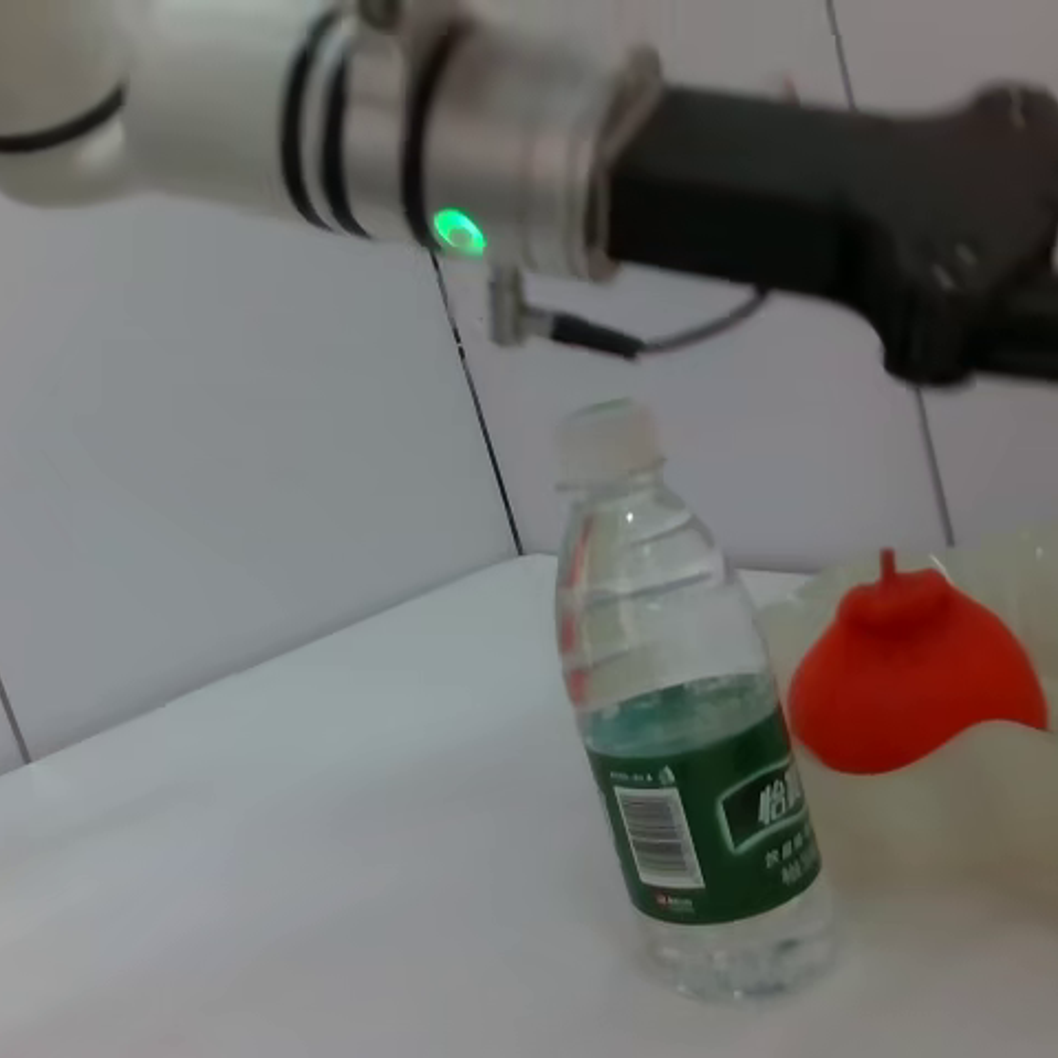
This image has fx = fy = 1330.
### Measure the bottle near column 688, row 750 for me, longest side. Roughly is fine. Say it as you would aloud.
eighteen centimetres

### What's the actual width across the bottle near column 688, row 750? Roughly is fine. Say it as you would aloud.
six centimetres

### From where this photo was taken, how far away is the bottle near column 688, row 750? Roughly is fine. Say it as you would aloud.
thirty-eight centimetres

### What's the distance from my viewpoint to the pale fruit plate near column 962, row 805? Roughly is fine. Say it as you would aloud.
forty centimetres

